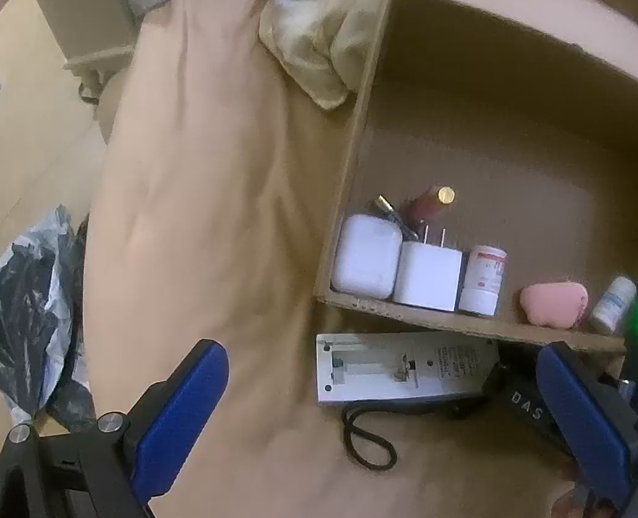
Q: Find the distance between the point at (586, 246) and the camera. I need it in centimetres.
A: 25.8
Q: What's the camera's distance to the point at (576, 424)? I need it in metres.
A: 0.071
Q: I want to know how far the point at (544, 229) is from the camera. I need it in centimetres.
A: 26.1
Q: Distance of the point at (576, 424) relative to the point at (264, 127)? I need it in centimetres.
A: 28.6
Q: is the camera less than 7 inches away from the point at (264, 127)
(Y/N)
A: N
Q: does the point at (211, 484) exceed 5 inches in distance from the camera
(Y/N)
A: Y
